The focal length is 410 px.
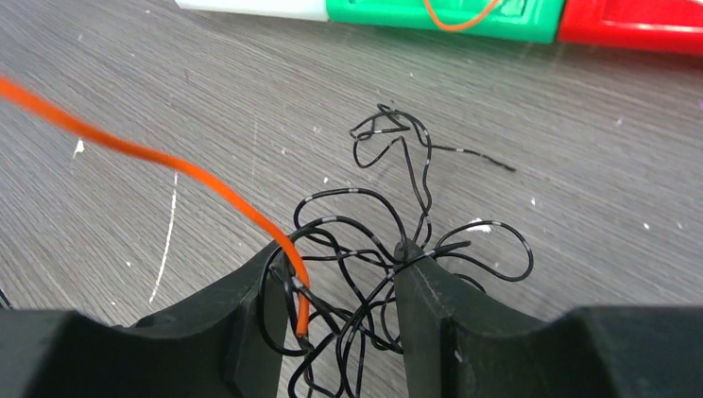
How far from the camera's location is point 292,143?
0.786 feet

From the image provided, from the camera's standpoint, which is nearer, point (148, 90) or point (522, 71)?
point (522, 71)

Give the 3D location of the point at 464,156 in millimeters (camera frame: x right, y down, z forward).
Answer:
(57, -21, 206)

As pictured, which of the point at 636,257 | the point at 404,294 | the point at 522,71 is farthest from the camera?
the point at 522,71

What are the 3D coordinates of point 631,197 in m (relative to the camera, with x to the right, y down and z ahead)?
(0.122, -0.001, 0.176)

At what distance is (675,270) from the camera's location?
16.2 cm

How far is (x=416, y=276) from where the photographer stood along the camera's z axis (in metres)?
0.104

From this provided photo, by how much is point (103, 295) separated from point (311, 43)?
20.0 centimetres

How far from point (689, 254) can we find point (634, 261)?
0.020 m

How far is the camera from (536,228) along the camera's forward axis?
18.3cm

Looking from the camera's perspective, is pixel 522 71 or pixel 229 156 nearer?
pixel 522 71

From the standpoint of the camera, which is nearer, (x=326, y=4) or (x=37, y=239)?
(x=326, y=4)

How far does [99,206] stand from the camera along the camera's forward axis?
10.44 inches

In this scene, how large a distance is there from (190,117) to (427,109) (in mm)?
158

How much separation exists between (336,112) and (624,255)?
6.25 inches

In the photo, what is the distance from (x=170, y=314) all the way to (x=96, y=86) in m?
0.309

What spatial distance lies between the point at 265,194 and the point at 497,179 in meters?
0.124

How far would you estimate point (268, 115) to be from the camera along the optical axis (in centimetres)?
25.3

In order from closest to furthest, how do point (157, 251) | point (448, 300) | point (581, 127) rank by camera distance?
point (448, 300) → point (581, 127) → point (157, 251)

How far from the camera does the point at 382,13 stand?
0.214 m

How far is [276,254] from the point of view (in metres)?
0.122

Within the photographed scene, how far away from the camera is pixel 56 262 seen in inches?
10.12

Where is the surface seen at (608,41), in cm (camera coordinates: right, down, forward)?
(11.2, -6.9, 17.7)
